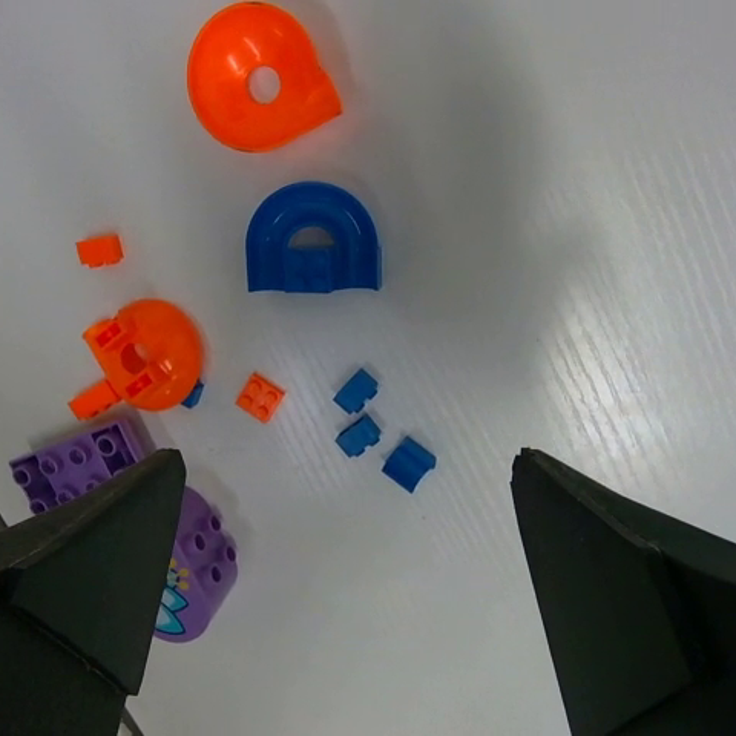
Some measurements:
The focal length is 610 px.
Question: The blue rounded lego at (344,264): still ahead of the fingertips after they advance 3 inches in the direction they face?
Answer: Yes.

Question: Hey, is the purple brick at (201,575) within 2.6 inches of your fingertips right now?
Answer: No.

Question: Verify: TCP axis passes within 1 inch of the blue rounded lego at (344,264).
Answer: Yes.

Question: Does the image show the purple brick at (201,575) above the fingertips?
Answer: No.

